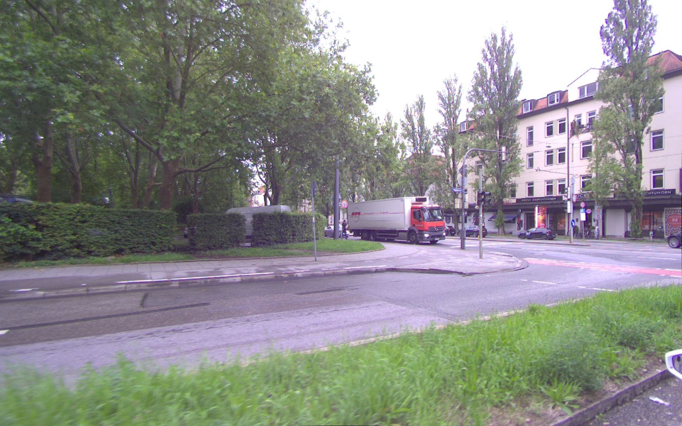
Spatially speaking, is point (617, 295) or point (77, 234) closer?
point (617, 295)

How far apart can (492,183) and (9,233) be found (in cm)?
5062

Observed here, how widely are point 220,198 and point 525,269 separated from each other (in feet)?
144

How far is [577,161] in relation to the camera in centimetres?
4666

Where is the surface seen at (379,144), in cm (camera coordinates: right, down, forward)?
(139, -264, 1351)

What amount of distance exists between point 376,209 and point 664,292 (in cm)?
2604

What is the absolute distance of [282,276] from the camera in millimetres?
9853

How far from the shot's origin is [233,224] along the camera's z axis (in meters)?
16.8

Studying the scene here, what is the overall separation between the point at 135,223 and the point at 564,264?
1555cm

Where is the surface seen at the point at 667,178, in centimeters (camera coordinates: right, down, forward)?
(3646, -400, 3940)

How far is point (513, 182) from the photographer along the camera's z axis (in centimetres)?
5625

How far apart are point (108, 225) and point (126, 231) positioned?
2.04 feet

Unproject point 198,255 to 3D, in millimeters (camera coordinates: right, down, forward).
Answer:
(-5643, 1496, 13552)

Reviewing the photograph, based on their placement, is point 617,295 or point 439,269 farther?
point 439,269

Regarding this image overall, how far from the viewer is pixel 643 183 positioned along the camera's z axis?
41307 mm

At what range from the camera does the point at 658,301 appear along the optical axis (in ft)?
16.2

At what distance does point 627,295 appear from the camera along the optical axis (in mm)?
5464

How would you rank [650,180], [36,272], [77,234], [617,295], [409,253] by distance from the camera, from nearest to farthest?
[617,295], [36,272], [77,234], [409,253], [650,180]

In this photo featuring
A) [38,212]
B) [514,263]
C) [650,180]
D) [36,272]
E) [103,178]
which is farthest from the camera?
[103,178]

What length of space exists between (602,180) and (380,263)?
36.2 metres

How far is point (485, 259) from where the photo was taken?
13.9 metres

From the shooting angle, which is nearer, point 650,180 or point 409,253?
point 409,253

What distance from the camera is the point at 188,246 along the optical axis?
574 inches
